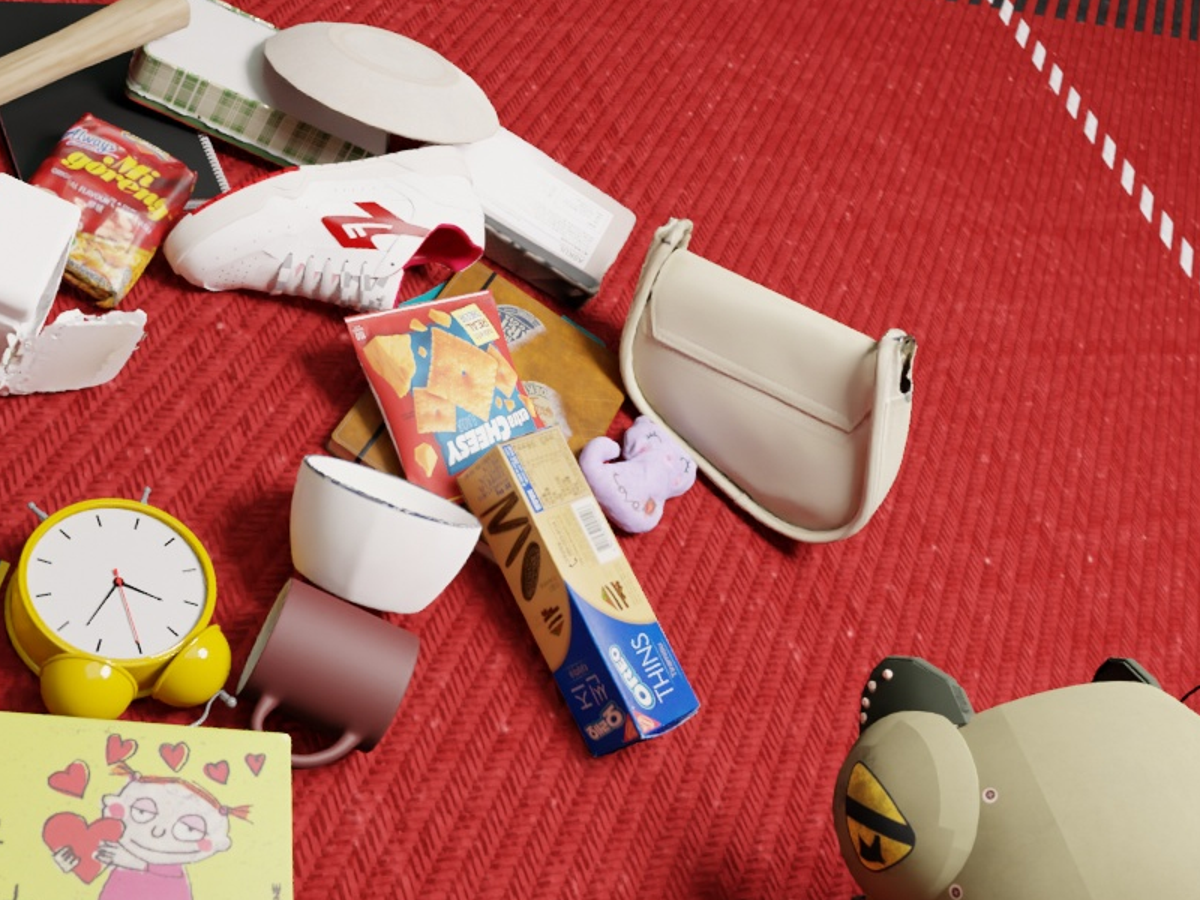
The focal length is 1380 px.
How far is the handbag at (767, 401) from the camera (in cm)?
103.8
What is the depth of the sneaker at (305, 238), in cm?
98.2
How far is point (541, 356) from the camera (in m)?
1.001
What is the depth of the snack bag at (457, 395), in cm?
95.2
